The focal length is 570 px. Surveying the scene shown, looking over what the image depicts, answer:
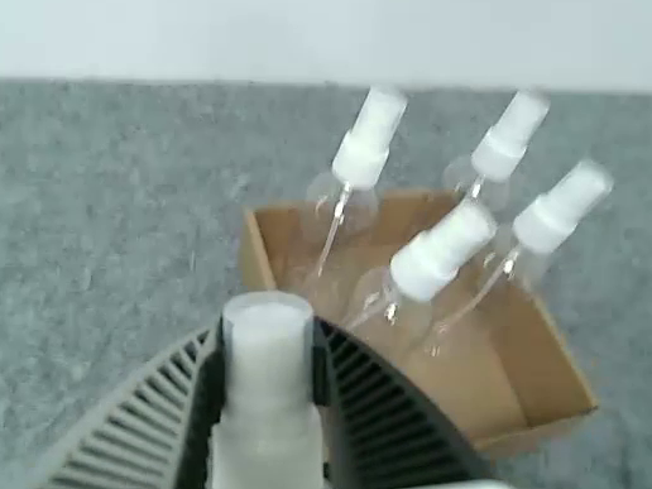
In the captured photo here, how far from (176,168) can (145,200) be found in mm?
30

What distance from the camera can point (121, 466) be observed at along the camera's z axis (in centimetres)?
8.3

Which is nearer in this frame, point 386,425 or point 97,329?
point 386,425

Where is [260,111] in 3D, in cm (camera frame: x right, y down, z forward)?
(-4.5, -9.1, 39.2)

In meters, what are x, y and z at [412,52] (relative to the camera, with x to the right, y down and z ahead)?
(0.068, -0.150, 0.452)

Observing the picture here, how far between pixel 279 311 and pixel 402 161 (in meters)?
0.312

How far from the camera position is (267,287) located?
0.940 ft

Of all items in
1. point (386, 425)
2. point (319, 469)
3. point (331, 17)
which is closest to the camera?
point (386, 425)

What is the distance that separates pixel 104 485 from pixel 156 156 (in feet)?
0.984

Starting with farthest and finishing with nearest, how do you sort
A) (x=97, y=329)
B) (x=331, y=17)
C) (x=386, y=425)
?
(x=331, y=17) > (x=97, y=329) > (x=386, y=425)

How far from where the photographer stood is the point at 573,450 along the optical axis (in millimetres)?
298

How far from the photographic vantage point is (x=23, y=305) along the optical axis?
28.8 cm

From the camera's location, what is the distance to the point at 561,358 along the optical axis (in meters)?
0.304

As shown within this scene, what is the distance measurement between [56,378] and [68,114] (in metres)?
0.178

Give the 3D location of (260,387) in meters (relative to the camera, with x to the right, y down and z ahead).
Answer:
(-0.014, 0.031, 0.122)

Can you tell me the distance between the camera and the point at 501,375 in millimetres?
329

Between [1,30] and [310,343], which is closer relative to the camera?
[310,343]

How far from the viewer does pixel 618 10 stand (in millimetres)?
460

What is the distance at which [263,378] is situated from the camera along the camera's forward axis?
121mm

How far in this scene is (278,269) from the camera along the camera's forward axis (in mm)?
331

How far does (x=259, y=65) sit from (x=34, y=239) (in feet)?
0.683

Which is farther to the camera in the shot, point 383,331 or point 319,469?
point 383,331

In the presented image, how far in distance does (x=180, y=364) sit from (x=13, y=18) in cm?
34.2
